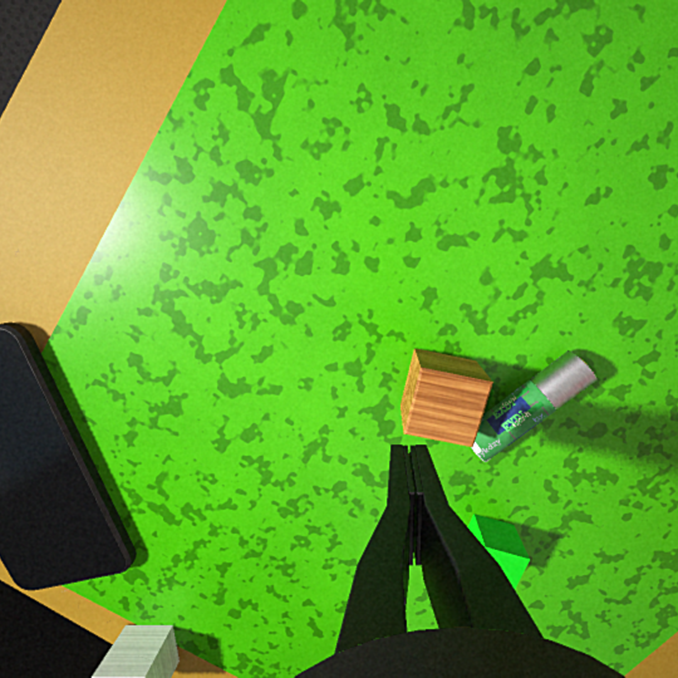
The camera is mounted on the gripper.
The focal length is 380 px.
In the gripper's frame, the cube at x=501, y=545 sits relative to its pointing line, up or down, at 2.9 in down.
Along the tool axis, the phone sits beyond the tool tip by 2.5 in.
The side-to-side move that centers the gripper on the block at x=141, y=653 is 5.7 in to the left.
The move that takes the tool tip to the battery, in its own frame, is 2.4 in to the right, 0.1 in up and 2.1 in forward.
The horizontal offset in the image from the tool tip to the block at x=445, y=398 is 0.7 in to the right.
Pixel x=117, y=359 is located 6.2 in from the end effector's fingertips.
